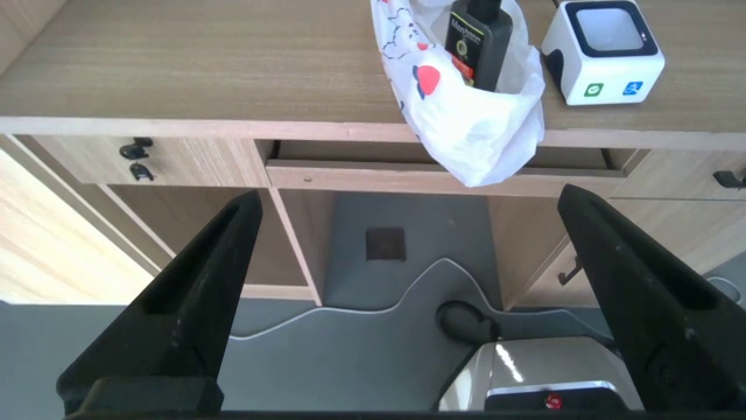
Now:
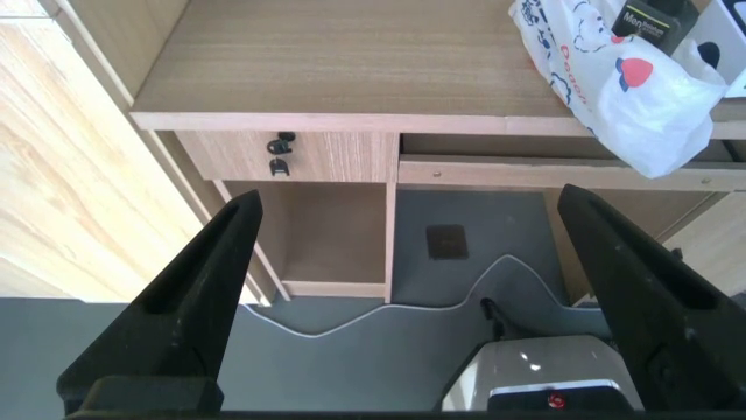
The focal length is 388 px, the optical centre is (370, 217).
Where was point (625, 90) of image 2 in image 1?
[423, 98]
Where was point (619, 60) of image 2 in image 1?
[415, 67]
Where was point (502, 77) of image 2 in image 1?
[354, 82]
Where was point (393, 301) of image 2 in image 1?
[325, 304]
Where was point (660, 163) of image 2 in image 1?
[474, 172]
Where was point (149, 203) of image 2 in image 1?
[34, 206]
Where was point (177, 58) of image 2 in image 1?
[37, 62]
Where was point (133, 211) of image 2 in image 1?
[22, 214]
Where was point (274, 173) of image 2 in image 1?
[138, 177]
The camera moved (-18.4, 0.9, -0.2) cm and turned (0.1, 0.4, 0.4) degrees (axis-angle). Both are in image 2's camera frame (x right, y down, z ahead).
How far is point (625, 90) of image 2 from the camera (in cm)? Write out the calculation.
Same point in image 1: (423, 98)
Lens distortion: small
With the camera's turn undone = (423, 98) rotated by (-0.1, -0.4, -0.4) degrees = (419, 98)
Disparity in x = 419 − 625 = -206 px
Pixels from centre = 419 − 370 = 49 px
Depth = (focal length × move right − pixels from centre × move ahead) / disparity = (388 × (-18.4) − 49 × (-0.2)) / (-206) = (-7139.2 − (-9.8)) / (-206) = -7129.4 / (-206) = 34.6 cm
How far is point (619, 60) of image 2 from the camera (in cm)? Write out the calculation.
Same point in image 1: (415, 67)
Lens distortion: small
With the camera's turn undone = (415, 67) rotated by (-0.1, -0.4, -0.4) degrees = (411, 68)
Disparity in x = 411 − 619 = -208 px
Pixels from centre = 411 − 370 = 41 px
Depth = (focal length × move right − pixels from centre × move ahead) / disparity = (388 × (-18.4) − 41 × (-0.2)) / (-208) = (-7139.2 − (-8.2)) / (-208) = -7131 / (-208) = 34.3 cm
